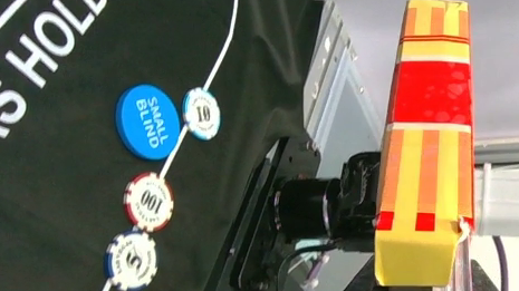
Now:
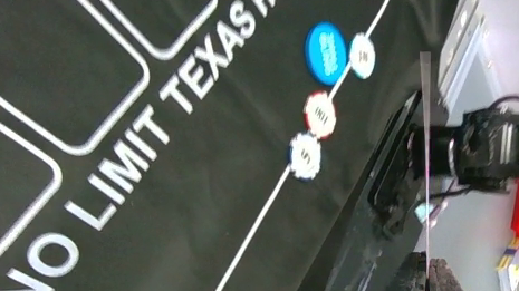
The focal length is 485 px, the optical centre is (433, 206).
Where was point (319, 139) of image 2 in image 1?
[152, 233]
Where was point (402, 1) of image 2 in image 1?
[248, 38]
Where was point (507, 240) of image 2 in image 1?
hidden
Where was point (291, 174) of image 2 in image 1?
[115, 289]
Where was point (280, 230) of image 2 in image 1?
out of view
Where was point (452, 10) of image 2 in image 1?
[313, 37]
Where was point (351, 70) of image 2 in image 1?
[188, 134]
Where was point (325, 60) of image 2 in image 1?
[148, 130]
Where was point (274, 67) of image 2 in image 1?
[67, 156]
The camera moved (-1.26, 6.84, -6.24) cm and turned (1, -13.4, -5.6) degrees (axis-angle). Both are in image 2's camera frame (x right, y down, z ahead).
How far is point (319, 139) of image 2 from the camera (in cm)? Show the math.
Match in image 1: (152, 233)
Lens distortion: small
With the camera's turn undone = (152, 233) rotated by (-1, 13.4, 5.6) degrees = (286, 219)
Shift in y = 219 - 139 = 80 px
Pixels from centre = 219 - 206 = 13 px
Depth = (focal length * move down - pixels from centre * move ahead) / shift = (485 * 6.84 - 13 * (-6.24)) / 80 = (3317.4 - (-81.12)) / 80 = 3398.52 / 80 = 42.5 cm
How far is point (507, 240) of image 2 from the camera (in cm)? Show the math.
Match in image 1: hidden, so can't triangulate
Estimated depth: about 91.6 cm
